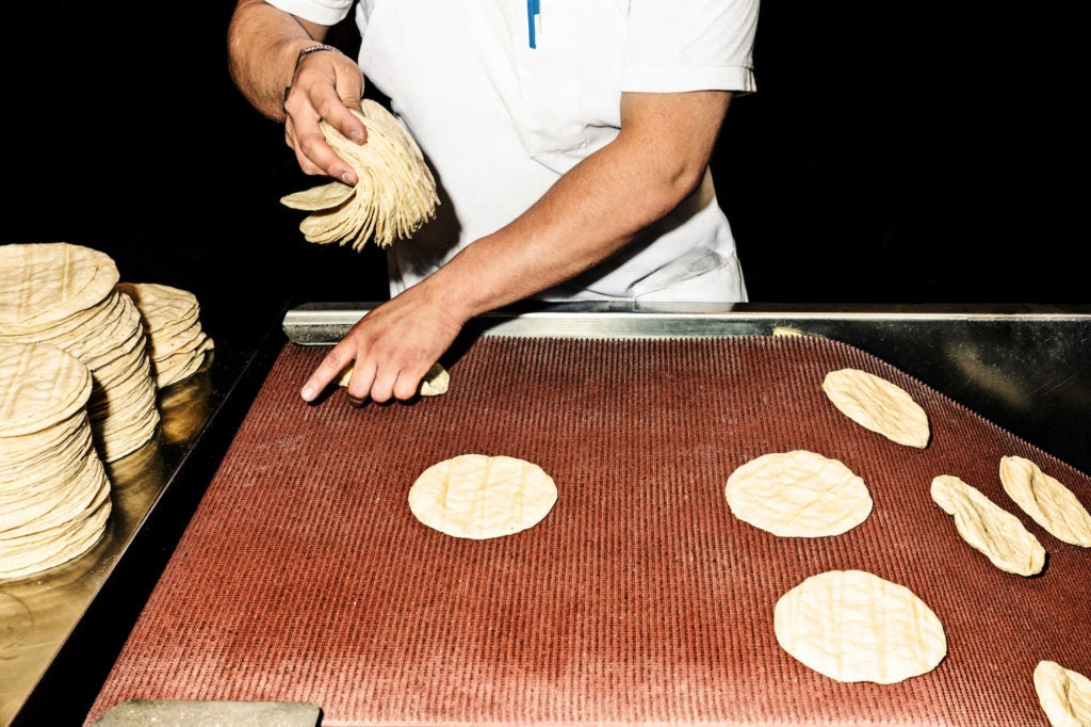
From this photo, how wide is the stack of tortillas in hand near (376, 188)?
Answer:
Around 14.7 cm.
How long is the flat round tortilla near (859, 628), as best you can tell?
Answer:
Around 15.1 cm.
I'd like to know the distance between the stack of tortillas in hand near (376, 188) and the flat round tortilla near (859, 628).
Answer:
Around 61.6 cm.
